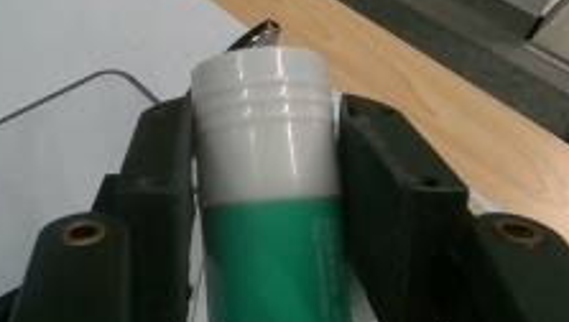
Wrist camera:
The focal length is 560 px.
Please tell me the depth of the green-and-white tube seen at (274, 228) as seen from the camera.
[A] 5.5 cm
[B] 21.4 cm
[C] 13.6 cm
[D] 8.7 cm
[D] 8.7 cm
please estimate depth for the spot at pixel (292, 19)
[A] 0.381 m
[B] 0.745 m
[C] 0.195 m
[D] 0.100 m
[A] 0.381 m
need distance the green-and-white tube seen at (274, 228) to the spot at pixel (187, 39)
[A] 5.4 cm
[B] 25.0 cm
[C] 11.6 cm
[B] 25.0 cm
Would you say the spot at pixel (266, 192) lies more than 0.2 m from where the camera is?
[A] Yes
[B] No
[B] No
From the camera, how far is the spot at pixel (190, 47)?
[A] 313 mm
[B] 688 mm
[A] 313 mm
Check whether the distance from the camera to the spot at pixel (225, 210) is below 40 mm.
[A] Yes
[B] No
[B] No
